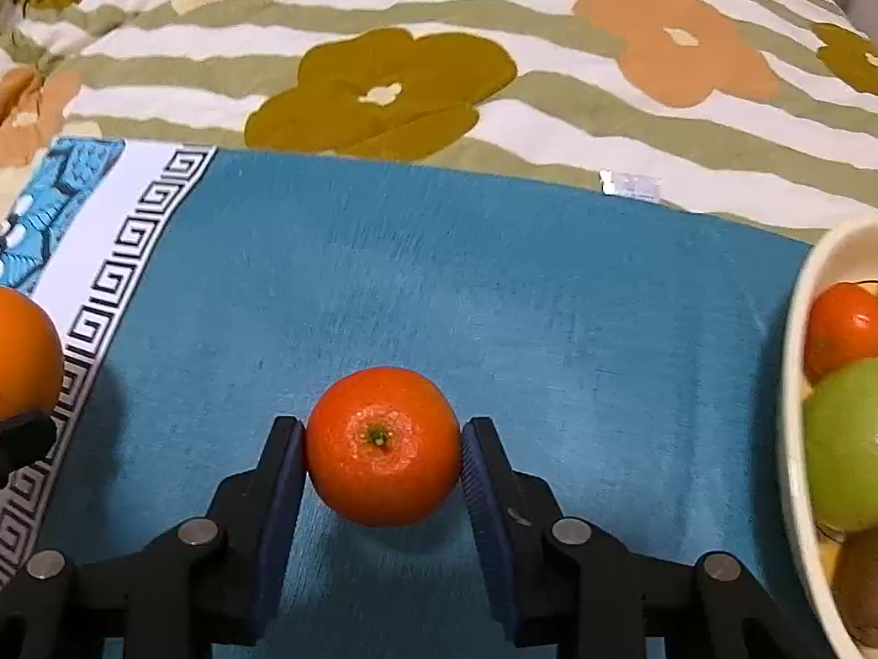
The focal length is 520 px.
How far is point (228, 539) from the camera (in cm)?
7.4
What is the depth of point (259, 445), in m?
0.170
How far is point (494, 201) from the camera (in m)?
0.211
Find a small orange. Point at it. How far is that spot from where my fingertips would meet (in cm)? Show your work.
Where the fingertips would meet: pixel (384, 446), depth ≈ 12.9 cm
Small orange: pixel (385, 456), depth ≈ 11.0 cm
Forward = object depth - fingertip depth = 11.0 - 12.9 = -1.9 cm
Right of the fingertips ≈ 0.0 cm
Down from the fingertips ≈ -0.3 cm
Total distance = sqrt(forward^2 + right^2 + down^2) = sqrt((-1.9)^2 + 0.0^2 + (-0.3)^2) = 1.9 cm
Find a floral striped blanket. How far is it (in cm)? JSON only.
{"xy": [460, 30], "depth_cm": 55.5}
